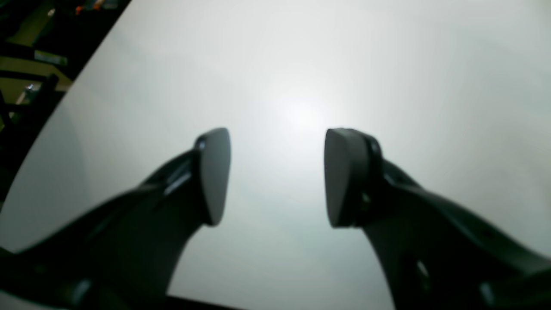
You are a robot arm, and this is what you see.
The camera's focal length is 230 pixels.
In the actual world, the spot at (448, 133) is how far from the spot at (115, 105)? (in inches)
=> 15.8
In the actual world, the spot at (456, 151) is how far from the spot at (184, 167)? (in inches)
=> 9.8
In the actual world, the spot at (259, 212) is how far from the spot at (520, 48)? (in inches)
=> 14.0
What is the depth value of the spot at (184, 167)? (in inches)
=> 3.2
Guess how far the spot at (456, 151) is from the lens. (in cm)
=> 22.4
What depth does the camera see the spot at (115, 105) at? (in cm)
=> 31.3
